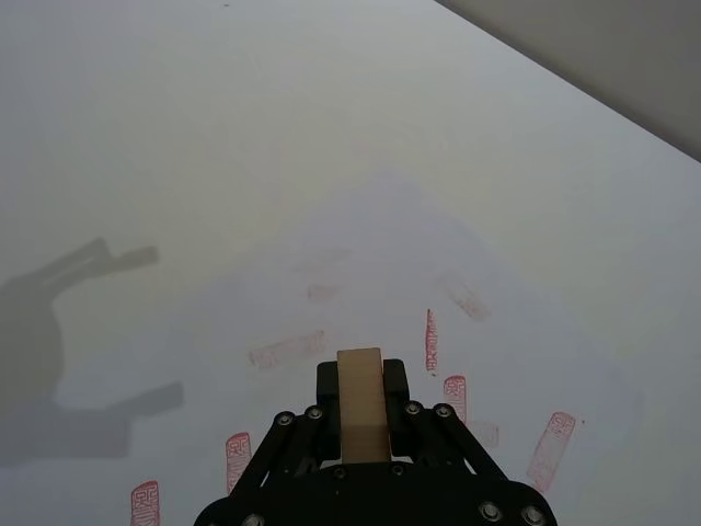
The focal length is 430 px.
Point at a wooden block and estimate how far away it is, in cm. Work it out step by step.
Pixel: (362, 389)
Opposite edges: (340, 407), (385, 404)
Size in pixels = √((385 − 340)² + (407 − 404)²) = 45 px
Physical size ≈ 1.7 cm
Distance from the camera = focal length × physical size / size in pixels = 430 × 1.7 / 45 = 16.2 cm
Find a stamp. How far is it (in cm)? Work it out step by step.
Pixel: (551, 446)
Opposite edges: (537, 446), (562, 456)
Size in pixels = √((562 − 537)² + (456 − 446)²) = 27 px
Physical size ≈ 1.3 cm
Distance from the camera = focal length × physical size / size in pixels = 430 × 1.3 / 27 = 20.7 cm
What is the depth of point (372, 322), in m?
0.245
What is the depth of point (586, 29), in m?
0.306
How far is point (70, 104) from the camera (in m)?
0.303
